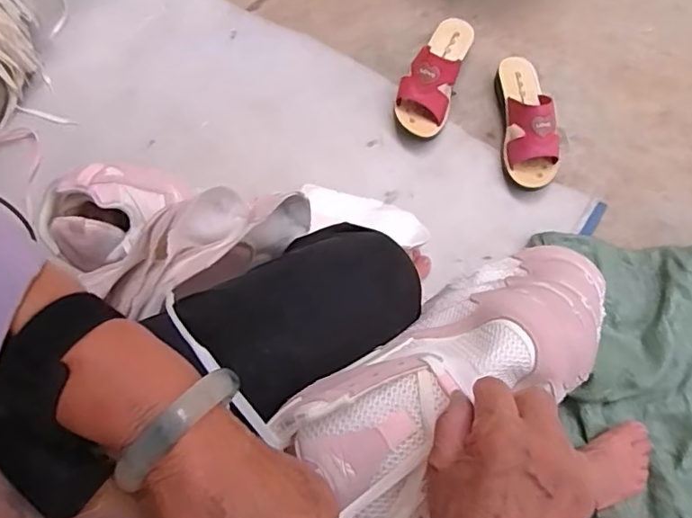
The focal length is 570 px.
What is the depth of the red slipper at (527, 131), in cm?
88.9
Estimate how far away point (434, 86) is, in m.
0.873
